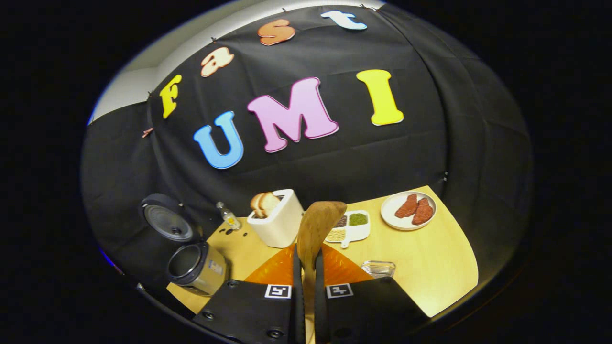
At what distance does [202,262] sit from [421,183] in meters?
1.004

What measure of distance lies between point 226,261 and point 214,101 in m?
0.846

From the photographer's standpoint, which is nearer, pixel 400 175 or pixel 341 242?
pixel 341 242

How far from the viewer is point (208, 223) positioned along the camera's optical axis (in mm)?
942

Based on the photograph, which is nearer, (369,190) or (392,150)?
(392,150)

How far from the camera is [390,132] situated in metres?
0.565

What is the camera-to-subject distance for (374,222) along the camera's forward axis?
0.456 meters

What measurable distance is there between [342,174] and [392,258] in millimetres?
467

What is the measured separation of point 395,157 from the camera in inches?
23.90

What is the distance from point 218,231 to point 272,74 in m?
0.982

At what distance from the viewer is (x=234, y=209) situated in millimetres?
878

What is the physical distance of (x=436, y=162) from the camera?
22.45 inches

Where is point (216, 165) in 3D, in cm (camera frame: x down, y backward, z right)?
(-6.5, -76.0, -51.5)

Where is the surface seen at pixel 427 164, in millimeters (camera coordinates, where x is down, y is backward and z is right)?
(-63, -587, 599)

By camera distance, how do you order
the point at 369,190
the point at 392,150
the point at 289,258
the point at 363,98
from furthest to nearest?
the point at 369,190 → the point at 392,150 → the point at 363,98 → the point at 289,258

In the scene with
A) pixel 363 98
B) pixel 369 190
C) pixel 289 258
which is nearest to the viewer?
pixel 289 258

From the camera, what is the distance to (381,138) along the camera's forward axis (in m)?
0.584

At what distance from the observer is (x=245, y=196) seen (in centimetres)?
82.5

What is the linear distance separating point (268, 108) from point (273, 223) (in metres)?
0.529

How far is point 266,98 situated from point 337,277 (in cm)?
70.8

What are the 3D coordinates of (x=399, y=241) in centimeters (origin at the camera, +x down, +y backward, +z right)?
(21.2, -33.9, 26.5)

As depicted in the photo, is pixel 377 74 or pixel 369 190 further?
pixel 369 190

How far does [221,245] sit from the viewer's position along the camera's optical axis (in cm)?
60.0
